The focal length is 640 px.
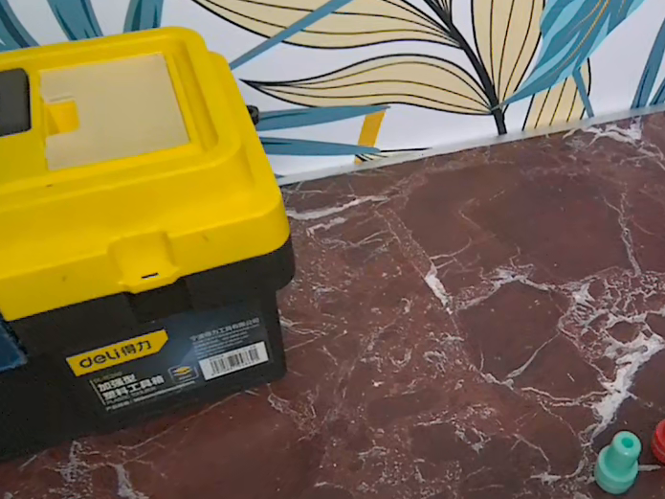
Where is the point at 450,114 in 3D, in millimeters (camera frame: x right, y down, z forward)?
(127, -128, 675)

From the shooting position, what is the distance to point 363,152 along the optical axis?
2.215 feet

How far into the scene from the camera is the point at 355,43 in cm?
60.9

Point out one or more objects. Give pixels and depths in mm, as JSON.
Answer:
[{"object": "standing teal stamp", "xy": [617, 464], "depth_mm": 370}]

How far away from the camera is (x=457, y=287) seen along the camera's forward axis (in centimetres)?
52.2

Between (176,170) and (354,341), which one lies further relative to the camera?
(354,341)

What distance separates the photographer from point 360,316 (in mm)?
508

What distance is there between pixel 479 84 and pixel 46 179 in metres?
0.45

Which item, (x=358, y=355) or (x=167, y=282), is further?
(x=358, y=355)

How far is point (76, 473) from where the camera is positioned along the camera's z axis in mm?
434

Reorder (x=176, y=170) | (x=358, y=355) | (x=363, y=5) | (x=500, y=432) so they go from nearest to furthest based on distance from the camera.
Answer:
(x=176, y=170), (x=500, y=432), (x=358, y=355), (x=363, y=5)

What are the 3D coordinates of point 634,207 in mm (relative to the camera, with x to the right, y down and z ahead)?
(287, -37, 577)

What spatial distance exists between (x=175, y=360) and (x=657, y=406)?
0.33m

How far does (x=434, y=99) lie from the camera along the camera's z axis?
66.0 centimetres

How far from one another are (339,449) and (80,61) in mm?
271

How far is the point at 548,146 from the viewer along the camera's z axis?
0.65 m

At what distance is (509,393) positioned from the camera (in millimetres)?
446

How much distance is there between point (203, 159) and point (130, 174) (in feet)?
0.12
